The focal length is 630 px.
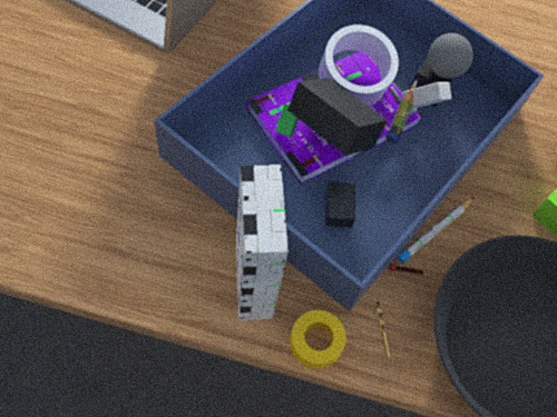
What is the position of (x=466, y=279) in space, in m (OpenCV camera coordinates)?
(0.221, 0.084, 0.732)

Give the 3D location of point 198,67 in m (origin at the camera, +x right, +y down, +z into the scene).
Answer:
(-0.106, -0.190, 0.861)

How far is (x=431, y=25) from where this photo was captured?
879 millimetres

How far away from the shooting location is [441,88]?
2.517 ft

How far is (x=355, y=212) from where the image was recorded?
30.39 inches

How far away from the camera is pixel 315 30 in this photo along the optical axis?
0.91 meters

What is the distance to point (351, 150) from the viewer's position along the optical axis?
719 millimetres

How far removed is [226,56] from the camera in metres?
0.87

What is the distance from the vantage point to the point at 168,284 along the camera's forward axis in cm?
71.3

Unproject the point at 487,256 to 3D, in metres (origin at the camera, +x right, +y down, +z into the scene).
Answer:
(0.246, 0.056, 0.732)

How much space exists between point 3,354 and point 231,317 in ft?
2.53

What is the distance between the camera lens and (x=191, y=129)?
80.0 centimetres

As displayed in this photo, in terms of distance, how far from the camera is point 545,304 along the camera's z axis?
734 mm
